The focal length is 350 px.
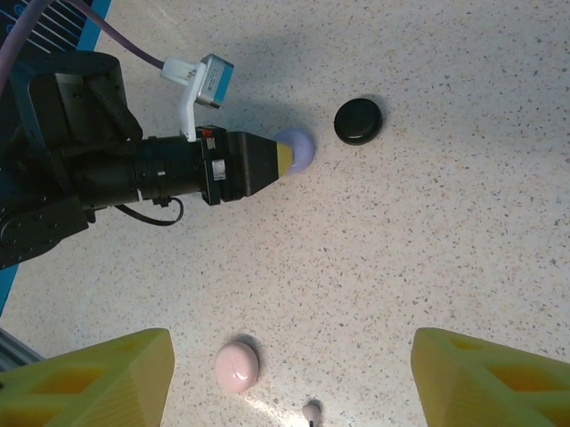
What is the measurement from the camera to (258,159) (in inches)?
12.73

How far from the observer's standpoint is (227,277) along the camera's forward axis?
0.397 metres

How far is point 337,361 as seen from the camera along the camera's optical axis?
0.325 meters

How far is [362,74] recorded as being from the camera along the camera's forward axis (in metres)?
0.378

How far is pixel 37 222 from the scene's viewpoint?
240 mm

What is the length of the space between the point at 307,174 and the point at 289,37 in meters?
0.187

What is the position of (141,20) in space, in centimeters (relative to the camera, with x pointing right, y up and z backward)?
(-24.4, 33.0, -58.0)

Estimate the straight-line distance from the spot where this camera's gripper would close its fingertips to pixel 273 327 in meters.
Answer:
0.279

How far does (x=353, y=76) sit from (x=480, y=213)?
19.8 cm

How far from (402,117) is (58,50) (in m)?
0.653

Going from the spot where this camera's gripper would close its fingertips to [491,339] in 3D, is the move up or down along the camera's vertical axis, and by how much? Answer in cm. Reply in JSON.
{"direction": "down", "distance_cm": 6.4}

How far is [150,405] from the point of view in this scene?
0.080 meters

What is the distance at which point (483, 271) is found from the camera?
0.289 m

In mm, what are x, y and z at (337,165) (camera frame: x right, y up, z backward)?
(54, 54, -368)

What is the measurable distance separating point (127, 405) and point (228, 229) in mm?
343

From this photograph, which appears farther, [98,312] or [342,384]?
[98,312]

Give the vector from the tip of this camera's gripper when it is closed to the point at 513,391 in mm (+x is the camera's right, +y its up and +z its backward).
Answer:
(38, 4, 33)

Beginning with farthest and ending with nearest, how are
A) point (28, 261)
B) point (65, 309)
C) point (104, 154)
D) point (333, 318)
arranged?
point (28, 261)
point (65, 309)
point (333, 318)
point (104, 154)

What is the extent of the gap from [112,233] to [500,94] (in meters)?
0.499

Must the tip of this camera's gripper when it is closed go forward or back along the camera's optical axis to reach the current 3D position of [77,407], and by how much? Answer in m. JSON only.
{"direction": "back", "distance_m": 0.037}

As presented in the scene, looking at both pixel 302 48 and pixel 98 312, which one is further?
pixel 98 312

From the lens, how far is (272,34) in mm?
447

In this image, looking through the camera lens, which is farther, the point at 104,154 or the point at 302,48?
the point at 302,48

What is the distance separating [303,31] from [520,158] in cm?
28.5

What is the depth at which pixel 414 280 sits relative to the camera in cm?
31.1

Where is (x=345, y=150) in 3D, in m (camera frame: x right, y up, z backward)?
(0.062, 0.070, -0.368)

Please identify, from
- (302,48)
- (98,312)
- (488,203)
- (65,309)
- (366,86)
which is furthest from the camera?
(65,309)
